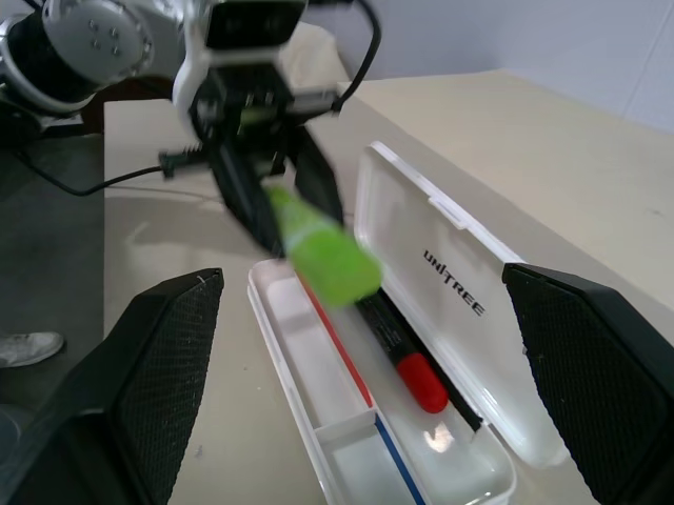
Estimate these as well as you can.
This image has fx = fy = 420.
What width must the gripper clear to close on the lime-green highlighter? I'd estimate 2.7 cm.
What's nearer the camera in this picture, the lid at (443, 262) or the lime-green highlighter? Going with the lime-green highlighter.
